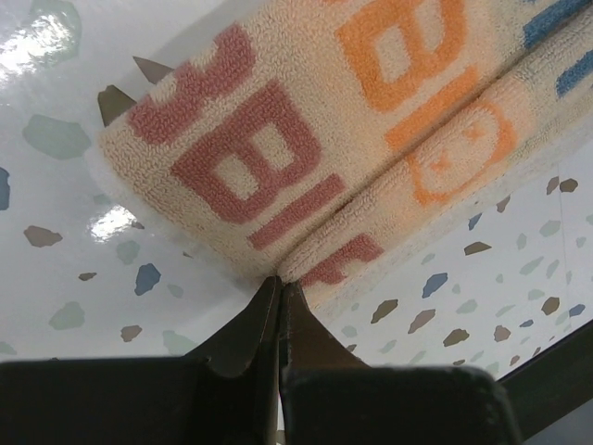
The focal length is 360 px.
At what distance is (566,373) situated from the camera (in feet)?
0.982

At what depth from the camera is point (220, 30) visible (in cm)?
11.5

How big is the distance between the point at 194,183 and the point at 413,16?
0.298 ft

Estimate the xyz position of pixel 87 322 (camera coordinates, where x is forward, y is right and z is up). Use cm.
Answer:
(14.9, -9.0, -4.0)

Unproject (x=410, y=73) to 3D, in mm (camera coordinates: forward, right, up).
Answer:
(125, 37, 53)

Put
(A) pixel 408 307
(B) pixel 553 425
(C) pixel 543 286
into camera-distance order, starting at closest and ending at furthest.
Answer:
(A) pixel 408 307 → (C) pixel 543 286 → (B) pixel 553 425

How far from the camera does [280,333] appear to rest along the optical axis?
0.091 m

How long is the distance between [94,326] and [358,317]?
0.127 metres

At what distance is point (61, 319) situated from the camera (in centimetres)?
14.5

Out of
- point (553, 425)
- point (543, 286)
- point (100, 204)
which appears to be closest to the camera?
point (100, 204)

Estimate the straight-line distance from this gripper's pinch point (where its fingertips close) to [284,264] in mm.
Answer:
8

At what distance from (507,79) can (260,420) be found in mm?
142

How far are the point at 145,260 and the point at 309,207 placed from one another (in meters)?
0.069

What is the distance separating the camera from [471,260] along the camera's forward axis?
203 millimetres

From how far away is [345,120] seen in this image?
0.126m

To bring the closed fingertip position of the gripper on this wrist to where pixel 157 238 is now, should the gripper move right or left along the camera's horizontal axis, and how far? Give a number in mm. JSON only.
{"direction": "left", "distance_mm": 49}

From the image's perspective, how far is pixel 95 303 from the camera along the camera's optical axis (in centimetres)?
14.7

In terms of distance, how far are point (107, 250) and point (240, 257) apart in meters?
0.050

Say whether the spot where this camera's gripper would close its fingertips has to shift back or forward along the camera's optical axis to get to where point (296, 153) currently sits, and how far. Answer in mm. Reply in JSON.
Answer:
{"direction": "back", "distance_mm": 21}

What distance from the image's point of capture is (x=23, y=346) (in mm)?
146

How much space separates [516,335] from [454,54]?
21.4 centimetres

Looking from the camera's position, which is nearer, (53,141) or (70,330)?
(53,141)

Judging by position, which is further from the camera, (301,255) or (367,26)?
(301,255)

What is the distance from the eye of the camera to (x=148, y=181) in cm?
12.0

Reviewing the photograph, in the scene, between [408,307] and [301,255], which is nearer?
[301,255]

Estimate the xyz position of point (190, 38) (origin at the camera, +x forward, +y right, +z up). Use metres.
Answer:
(0.113, -0.035, 0.059)

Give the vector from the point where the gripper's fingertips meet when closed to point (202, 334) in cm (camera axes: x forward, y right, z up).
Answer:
(2.2, -3.9, -2.7)
